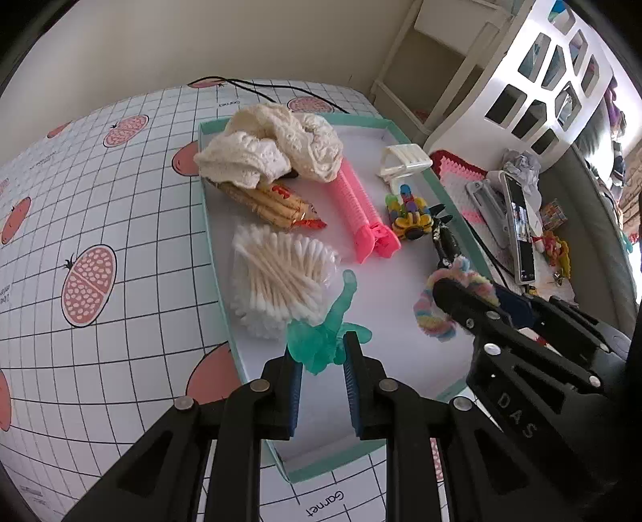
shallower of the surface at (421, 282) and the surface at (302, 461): The surface at (302, 461).
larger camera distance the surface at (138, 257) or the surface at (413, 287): The surface at (413, 287).
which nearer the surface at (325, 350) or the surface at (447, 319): The surface at (325, 350).
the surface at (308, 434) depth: 0.137 m.
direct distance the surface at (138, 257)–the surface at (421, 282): 0.238 m.
